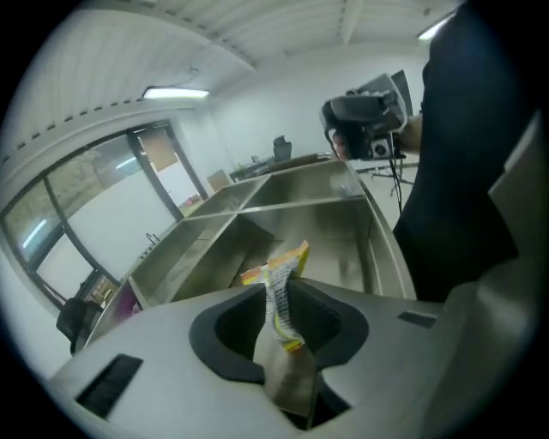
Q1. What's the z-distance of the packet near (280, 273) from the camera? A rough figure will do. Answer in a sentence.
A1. The picture puts the packet near (280, 273) at a depth of 10 centimeters.

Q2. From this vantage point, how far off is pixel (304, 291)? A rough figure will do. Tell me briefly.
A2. Pixel (304, 291) has a depth from the camera of 7 centimeters.

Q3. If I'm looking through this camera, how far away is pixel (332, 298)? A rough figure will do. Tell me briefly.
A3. The range from the camera to pixel (332, 298) is 6 centimeters.

